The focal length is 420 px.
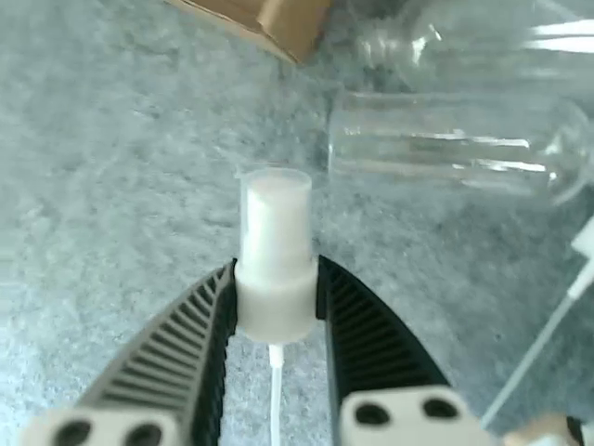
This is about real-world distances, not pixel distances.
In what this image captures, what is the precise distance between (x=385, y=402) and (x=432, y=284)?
0.416ft

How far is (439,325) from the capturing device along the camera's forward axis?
0.642ft

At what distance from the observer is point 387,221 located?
0.635 feet

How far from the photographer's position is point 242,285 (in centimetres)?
12.1

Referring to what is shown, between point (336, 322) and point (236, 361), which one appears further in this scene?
point (236, 361)

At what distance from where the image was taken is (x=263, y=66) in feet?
0.631

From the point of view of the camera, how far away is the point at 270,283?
0.389ft

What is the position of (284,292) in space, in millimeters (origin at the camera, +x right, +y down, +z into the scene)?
(-2, 20, 119)

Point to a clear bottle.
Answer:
(445, 143)

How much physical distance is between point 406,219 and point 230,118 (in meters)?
0.095

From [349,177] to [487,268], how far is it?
7.3 centimetres

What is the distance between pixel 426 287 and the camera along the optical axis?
0.640ft

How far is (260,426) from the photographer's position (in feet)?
0.748

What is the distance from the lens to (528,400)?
192 millimetres

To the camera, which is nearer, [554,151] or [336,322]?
[336,322]

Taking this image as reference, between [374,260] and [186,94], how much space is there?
0.120 metres

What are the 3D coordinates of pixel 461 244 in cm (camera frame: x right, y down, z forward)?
(7.6, 1.0, 18.9)

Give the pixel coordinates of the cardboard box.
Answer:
(279,17)
